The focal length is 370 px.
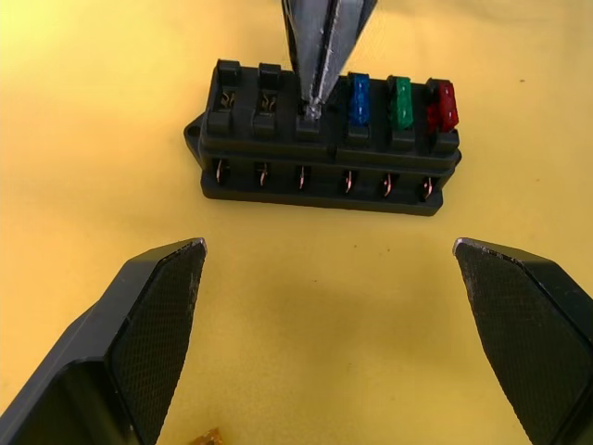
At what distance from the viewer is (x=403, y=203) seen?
13.6cm

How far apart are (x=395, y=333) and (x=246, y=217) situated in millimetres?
66

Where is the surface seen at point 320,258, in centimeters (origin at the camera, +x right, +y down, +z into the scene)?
(0.9, 1.4, 13.3)

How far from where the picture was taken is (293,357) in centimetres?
11.5

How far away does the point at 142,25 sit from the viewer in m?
0.179

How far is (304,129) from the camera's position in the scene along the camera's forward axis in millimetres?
118

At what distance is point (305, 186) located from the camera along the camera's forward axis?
136 mm

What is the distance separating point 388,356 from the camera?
115 millimetres

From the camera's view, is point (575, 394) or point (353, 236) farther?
point (353, 236)

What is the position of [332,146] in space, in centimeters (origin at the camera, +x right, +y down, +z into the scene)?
(1.2, -2.4, 12.3)

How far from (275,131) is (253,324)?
63mm

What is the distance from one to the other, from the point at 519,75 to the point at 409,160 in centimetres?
10.9

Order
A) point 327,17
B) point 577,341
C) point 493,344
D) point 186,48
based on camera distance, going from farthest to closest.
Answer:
point 186,48
point 327,17
point 493,344
point 577,341

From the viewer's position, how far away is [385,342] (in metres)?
0.117

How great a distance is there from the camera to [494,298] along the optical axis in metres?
0.084

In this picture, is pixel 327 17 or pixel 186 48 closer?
pixel 327 17

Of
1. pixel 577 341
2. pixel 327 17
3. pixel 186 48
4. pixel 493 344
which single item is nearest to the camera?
pixel 577 341

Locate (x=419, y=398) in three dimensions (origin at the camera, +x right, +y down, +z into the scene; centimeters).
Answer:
(3.7, 5.3, 10.9)

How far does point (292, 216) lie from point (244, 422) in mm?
71

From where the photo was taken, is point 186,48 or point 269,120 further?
point 186,48

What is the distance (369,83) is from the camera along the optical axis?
0.438ft

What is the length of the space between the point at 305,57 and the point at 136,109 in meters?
0.081

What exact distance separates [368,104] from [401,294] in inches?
2.56
